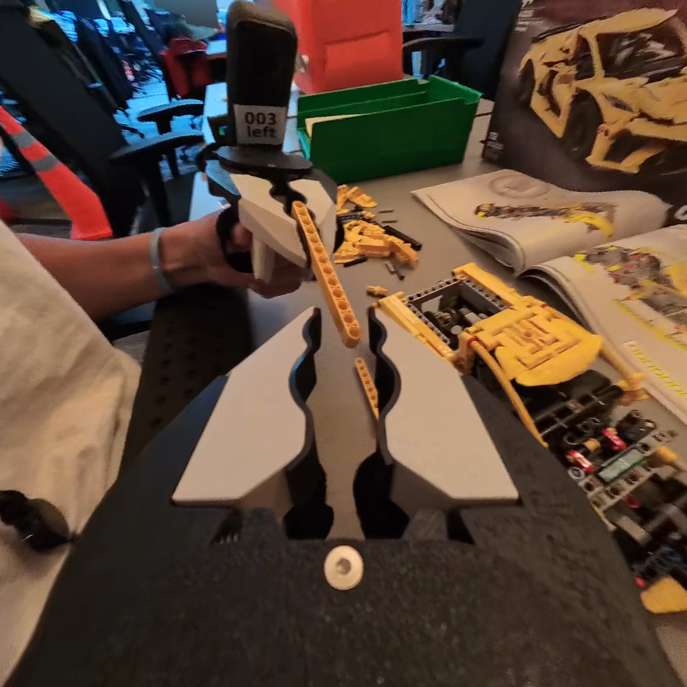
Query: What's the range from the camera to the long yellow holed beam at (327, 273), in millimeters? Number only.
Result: 167
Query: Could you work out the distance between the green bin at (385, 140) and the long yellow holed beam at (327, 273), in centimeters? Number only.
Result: 48
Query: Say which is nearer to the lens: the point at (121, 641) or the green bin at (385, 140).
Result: point at (121, 641)
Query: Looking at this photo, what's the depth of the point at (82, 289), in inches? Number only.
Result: 13
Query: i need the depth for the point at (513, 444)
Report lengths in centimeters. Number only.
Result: 7
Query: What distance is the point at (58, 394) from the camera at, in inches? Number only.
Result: 9
